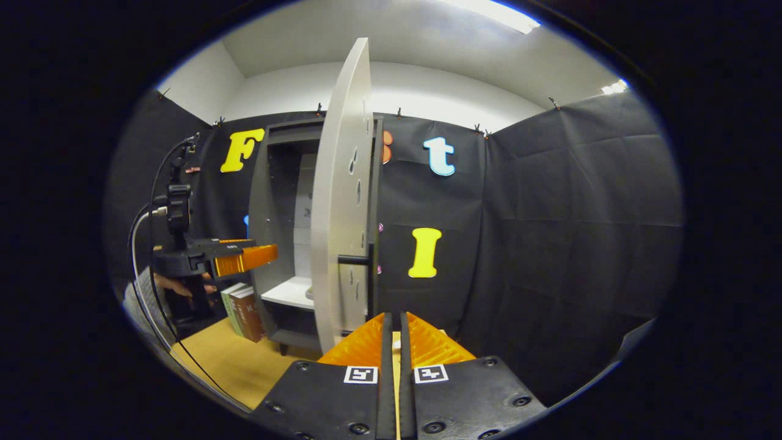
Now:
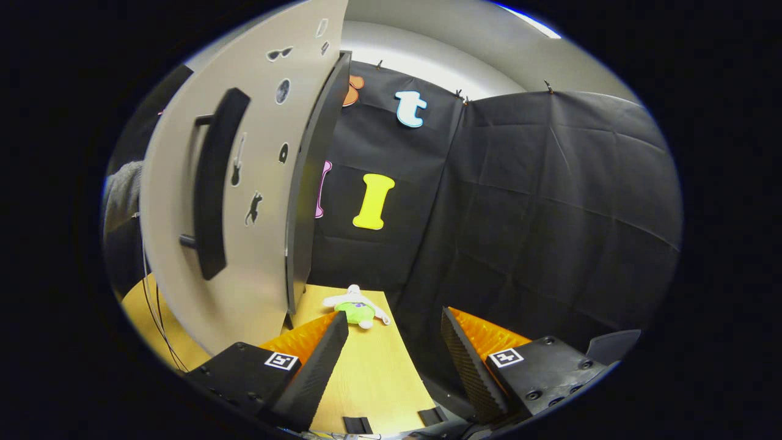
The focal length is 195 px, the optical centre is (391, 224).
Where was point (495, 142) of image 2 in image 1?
[522, 175]
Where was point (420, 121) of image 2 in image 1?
[452, 167]
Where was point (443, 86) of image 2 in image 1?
[462, 124]
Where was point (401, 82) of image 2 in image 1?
[424, 130]
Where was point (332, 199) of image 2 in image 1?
[387, 256]
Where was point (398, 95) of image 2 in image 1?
[426, 145]
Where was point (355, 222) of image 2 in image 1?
[411, 273]
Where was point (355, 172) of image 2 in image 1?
[404, 228]
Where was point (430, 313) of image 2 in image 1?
[486, 342]
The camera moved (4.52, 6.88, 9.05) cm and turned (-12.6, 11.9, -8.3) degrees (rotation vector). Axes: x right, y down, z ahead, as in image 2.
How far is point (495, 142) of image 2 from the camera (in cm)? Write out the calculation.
In image 1: (522, 175)
Lens distortion: too large to triangulate
Depth by eye ≈ 75.4 cm
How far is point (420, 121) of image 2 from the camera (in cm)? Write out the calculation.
In image 1: (452, 167)
Lens distortion: too large to triangulate
Depth by eye ≈ 88.8 cm
